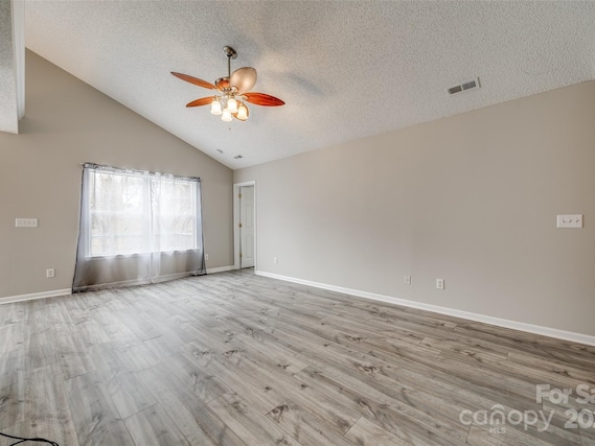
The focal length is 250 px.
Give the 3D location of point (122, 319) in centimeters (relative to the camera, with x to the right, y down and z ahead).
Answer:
(-209, 116, 312)

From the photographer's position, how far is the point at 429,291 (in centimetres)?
313

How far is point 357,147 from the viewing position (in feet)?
12.7

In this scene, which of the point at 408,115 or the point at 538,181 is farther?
the point at 408,115

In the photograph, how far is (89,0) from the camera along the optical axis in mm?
2832

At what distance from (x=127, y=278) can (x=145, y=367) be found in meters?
3.36

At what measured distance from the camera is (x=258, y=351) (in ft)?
7.38

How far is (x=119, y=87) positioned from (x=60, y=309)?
11.5ft

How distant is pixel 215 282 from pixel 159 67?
11.9 ft

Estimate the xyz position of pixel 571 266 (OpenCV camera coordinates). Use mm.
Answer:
(2644, 422, 2253)

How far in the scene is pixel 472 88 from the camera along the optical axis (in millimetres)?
2530

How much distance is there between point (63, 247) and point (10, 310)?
42.2 inches

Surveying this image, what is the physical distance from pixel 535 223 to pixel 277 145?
3853mm

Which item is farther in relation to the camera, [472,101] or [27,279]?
[27,279]

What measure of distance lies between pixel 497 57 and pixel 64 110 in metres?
5.95

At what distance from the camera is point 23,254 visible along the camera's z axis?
12.9 ft

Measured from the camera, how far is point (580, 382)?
1651 mm

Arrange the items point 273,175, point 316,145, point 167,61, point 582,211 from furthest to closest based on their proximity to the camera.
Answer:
point 273,175 → point 316,145 → point 167,61 → point 582,211

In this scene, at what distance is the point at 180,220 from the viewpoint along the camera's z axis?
545 cm

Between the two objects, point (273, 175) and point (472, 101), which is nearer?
point (472, 101)

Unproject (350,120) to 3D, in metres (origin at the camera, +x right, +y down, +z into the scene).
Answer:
(0.78, -1.46, 3.51)

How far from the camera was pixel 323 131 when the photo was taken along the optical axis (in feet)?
12.8

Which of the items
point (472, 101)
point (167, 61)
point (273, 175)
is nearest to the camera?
point (472, 101)
